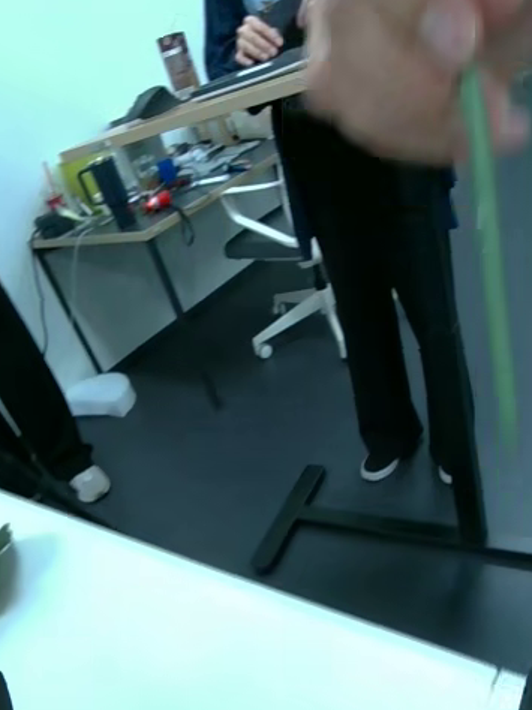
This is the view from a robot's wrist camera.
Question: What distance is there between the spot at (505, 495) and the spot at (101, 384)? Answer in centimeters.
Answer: 170.3 cm

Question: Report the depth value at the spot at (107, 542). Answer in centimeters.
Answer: 60.8 cm

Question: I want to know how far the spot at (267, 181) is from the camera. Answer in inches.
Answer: 92.3 in

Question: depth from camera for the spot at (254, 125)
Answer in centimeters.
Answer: 284.0 cm

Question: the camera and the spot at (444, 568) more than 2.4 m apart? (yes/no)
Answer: no

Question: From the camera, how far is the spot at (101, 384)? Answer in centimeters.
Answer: 252.0 cm

